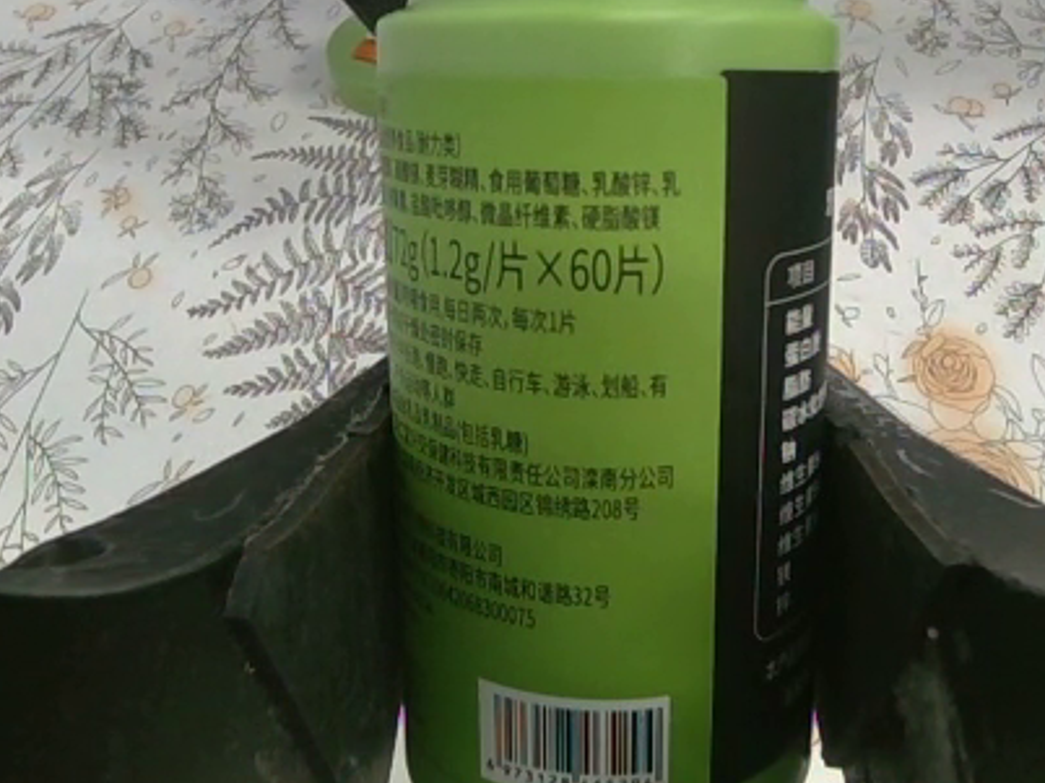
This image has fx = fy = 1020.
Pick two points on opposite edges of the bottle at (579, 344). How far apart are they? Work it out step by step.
True size ≈ 4.4 cm
Opposite edges: (391, 344), (825, 344)
Apparent size = 825 - 391 = 434 px
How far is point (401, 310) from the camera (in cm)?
10.3
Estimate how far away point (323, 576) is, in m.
0.092
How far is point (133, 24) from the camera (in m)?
0.447
